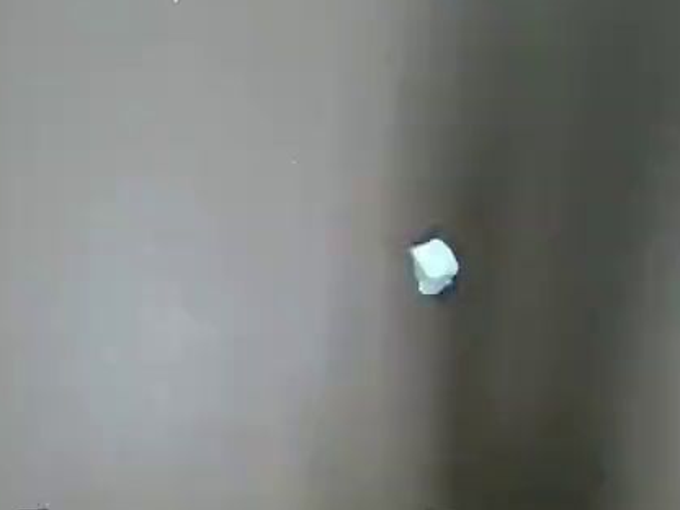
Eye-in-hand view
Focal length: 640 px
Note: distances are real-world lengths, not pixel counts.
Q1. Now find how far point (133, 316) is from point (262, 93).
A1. ~0.242 metres.

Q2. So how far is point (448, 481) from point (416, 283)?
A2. ~0.208 metres.

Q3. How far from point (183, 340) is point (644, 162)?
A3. ~0.456 metres.

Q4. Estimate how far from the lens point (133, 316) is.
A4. ~0.599 metres.

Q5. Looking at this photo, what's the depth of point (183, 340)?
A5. ~0.605 metres.

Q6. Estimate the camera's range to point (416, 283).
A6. ~0.613 metres.

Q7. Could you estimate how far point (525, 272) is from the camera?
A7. ~0.616 metres.

